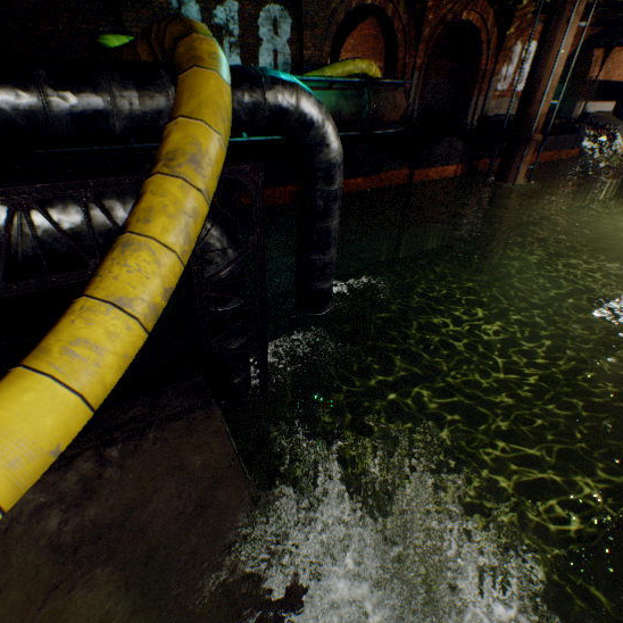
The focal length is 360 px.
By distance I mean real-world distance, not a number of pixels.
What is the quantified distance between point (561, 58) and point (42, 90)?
600 inches

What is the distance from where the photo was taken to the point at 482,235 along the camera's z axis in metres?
15.6

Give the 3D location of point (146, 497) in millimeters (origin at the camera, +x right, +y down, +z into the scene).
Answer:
(-914, 1026, 1972)

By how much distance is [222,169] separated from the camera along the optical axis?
2.87 m

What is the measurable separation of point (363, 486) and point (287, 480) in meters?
1.67

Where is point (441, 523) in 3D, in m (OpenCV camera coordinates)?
(1.16, 1.89, 3.24)

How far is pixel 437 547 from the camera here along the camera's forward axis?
659cm

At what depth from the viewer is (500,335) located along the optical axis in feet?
42.4

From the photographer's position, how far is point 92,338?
1.73 meters

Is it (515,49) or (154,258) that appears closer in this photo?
(154,258)

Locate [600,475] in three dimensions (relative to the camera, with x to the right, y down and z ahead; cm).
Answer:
(597, 340, 760)

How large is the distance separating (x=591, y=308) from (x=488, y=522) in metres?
11.9

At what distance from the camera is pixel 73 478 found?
1.91 meters

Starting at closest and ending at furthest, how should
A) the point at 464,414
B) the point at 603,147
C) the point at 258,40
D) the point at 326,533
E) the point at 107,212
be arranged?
the point at 107,212 < the point at 326,533 < the point at 464,414 < the point at 258,40 < the point at 603,147

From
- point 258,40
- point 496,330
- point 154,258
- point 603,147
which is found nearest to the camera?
point 154,258

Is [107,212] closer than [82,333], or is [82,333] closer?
[82,333]

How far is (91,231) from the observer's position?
8.33 ft

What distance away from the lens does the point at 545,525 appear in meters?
6.72

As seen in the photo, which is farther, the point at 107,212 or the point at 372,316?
the point at 372,316

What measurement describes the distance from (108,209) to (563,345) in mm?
14052

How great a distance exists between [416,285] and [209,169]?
13371mm

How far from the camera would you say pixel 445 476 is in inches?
311

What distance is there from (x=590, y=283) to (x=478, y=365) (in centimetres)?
944
